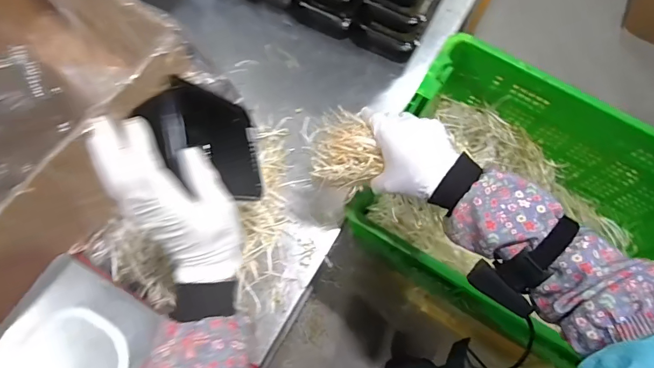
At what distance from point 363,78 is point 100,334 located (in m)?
0.581

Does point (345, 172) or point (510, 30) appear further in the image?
point (510, 30)

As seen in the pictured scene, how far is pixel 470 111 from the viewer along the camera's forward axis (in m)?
0.837

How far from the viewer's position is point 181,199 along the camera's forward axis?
14.41 inches

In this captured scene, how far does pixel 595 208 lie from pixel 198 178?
2.981 ft

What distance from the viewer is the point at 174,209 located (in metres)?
0.365

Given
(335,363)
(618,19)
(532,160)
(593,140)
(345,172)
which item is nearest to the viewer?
(345,172)

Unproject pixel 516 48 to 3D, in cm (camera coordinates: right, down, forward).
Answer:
(95.7, -68.5, 201.6)

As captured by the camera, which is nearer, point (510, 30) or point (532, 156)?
point (532, 156)

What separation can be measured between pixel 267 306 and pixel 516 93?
0.576 m

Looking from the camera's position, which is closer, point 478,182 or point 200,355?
point 200,355

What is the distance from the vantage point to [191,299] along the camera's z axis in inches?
15.90

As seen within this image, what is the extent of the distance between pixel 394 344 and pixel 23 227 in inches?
44.72

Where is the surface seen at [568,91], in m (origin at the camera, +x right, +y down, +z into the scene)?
(0.410, -0.158, 0.674)

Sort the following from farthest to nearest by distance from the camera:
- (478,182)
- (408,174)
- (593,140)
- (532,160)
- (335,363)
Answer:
(335,363) → (532,160) → (593,140) → (408,174) → (478,182)

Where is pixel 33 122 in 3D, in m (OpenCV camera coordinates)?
(-0.386, -0.081, 0.568)

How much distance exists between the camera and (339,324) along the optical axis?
1407 mm

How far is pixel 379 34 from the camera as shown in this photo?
763mm

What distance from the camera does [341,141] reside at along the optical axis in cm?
49.9

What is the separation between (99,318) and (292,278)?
264mm

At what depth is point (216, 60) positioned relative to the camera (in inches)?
31.21

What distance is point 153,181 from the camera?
355mm

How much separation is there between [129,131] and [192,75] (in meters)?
0.310
